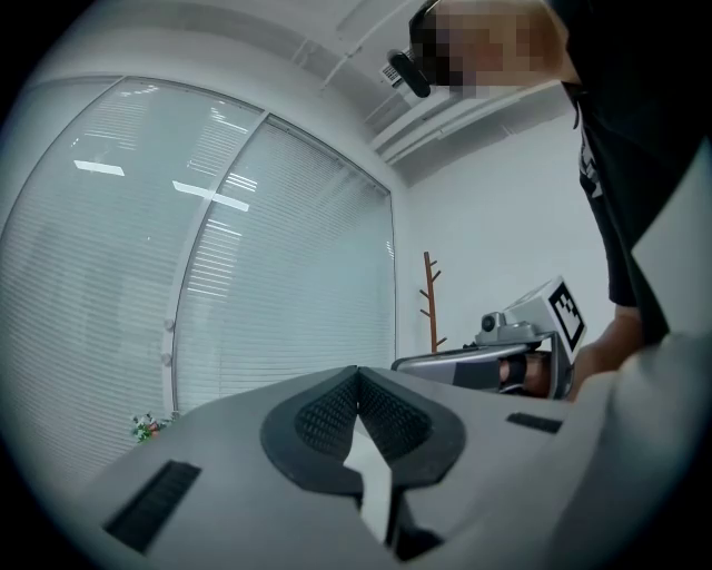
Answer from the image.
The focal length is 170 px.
(1) Tell me the distance between the camera and the spot at (297, 133).
Solution: Roughly 83.0 centimetres.
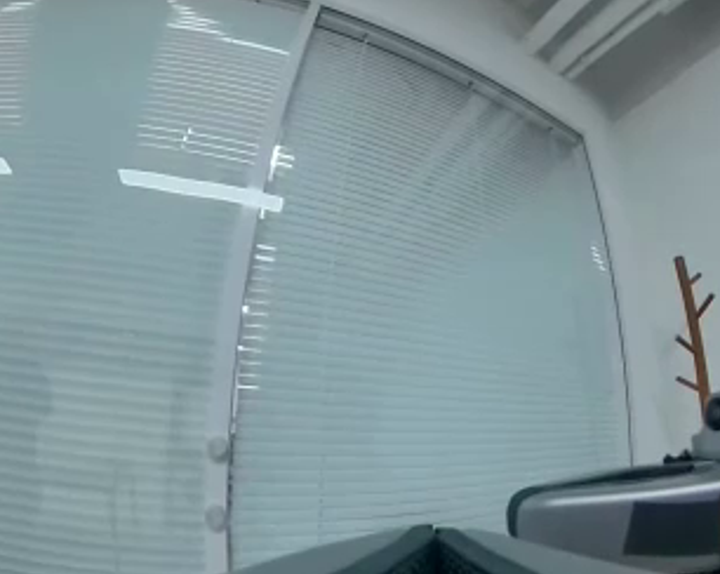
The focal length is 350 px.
(2) Tell me the distance between the camera and the spot at (674, 297).
Solution: Roughly 100.6 centimetres.
